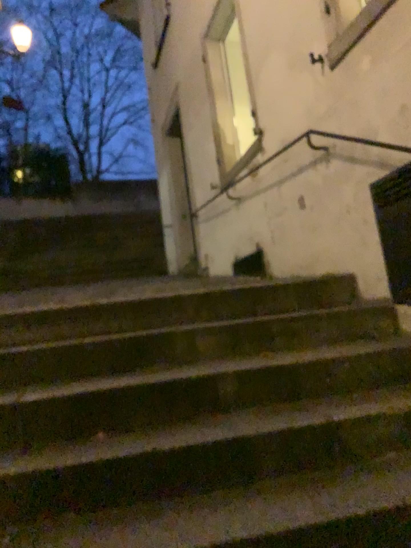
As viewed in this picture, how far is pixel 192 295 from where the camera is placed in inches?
98.4

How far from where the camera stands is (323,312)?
7.54ft

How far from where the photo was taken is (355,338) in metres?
2.15

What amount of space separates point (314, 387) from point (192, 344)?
0.56 metres

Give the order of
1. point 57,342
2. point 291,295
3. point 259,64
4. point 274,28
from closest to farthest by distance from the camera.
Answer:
point 57,342 → point 291,295 → point 274,28 → point 259,64

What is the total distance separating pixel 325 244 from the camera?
281cm

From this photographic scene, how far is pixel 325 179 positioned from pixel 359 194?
372 mm

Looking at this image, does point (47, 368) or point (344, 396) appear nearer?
point (344, 396)

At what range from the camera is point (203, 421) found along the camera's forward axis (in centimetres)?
171

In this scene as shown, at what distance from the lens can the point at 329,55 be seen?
2.58m

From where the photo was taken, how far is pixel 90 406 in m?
1.68

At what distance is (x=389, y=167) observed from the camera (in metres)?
2.15

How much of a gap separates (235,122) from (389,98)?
289 centimetres

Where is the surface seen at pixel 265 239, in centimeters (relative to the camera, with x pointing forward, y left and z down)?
(368, -48, -23)

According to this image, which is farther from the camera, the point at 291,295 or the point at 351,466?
the point at 291,295

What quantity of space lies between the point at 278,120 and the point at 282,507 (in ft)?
8.68

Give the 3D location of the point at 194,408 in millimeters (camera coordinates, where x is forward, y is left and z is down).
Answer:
(1739, 37, 530)

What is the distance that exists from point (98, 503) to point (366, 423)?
89 centimetres

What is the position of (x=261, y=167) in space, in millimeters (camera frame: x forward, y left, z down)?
(3656, -448, -800)

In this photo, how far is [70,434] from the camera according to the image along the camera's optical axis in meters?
1.65

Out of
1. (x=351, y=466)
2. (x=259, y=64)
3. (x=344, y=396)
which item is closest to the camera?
(x=351, y=466)

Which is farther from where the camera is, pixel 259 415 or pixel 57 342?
pixel 57 342

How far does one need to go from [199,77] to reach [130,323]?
3.61 metres
